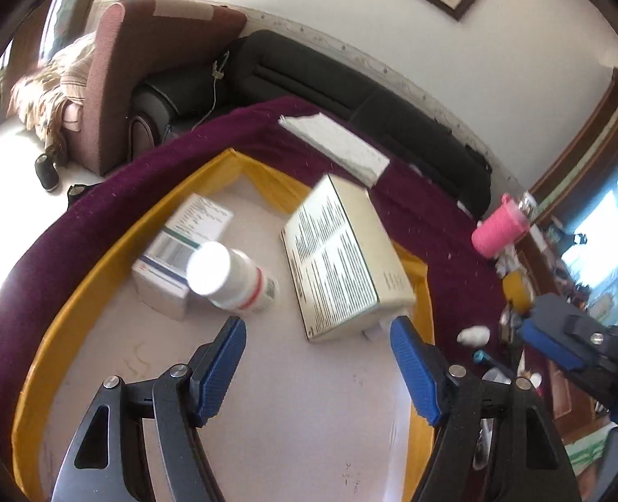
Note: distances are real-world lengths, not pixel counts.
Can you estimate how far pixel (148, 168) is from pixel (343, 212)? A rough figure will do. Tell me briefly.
About 17 cm.
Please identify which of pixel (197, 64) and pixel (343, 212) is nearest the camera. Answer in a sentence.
Pretty sure it's pixel (343, 212).
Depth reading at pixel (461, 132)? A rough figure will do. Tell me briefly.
Depth: 128 cm.
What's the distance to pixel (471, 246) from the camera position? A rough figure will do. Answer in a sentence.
It's 46 cm away.
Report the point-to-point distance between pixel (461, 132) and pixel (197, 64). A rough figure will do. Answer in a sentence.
I get 164 cm.
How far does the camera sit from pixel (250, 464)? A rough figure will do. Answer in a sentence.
It's roughly 10 cm from the lens.
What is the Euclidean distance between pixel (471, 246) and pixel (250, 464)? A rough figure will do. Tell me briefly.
Roughly 54 cm.
